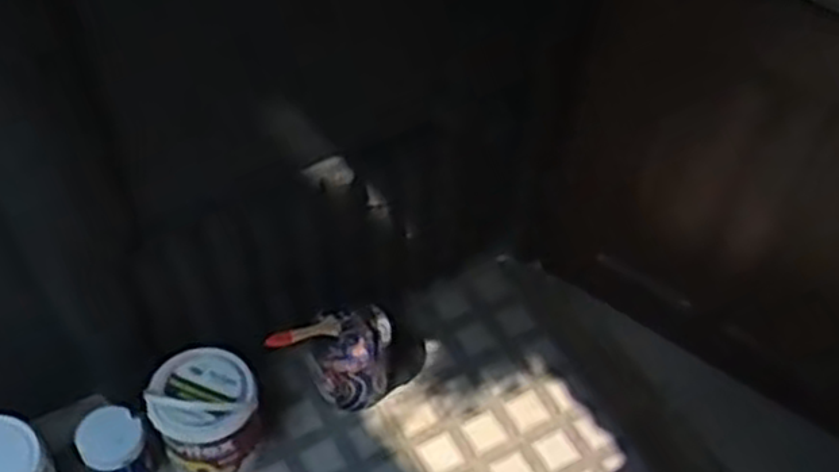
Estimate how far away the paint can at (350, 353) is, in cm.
183.0
